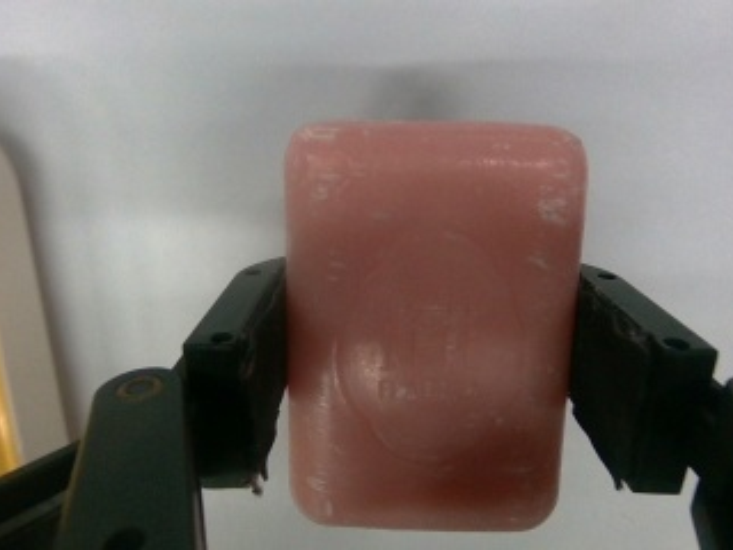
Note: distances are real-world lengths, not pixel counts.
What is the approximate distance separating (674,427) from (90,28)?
15.3 centimetres

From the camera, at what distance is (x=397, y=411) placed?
8.1cm

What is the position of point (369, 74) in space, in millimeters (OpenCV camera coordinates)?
(1, -53, 131)

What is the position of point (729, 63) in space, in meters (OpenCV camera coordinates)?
(0.098, -0.057, 0.132)

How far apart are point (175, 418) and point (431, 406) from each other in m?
0.039

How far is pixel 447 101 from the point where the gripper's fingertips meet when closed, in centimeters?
5.8

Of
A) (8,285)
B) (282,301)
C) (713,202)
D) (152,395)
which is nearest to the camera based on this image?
(152,395)

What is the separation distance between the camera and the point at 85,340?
0.470ft

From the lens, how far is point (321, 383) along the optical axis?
0.084 m

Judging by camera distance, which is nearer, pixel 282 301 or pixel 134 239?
pixel 282 301

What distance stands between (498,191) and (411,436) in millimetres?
42

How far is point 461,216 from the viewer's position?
7.7 cm

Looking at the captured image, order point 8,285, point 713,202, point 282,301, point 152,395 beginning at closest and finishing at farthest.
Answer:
point 152,395 → point 282,301 → point 8,285 → point 713,202

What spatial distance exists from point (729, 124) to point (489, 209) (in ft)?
0.344

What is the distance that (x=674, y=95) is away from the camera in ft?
0.438

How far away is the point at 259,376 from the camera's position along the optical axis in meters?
0.074

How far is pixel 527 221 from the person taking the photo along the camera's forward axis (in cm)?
7.7

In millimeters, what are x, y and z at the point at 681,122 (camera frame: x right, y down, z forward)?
(87, -42, 135)

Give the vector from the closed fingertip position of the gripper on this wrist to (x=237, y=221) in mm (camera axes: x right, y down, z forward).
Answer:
(-46, -21, 26)

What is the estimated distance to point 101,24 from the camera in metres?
0.127

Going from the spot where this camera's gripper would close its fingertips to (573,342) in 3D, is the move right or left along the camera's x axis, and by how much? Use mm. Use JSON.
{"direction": "right", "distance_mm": 25}

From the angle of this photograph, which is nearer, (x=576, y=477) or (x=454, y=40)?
(x=454, y=40)

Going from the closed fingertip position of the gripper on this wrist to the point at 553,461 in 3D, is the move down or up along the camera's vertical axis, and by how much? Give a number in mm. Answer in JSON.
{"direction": "down", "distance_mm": 25}

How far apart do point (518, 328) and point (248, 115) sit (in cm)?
9.3

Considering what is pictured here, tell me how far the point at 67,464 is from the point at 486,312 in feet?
0.200

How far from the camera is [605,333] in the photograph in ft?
0.253

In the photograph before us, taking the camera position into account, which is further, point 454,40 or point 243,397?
point 454,40
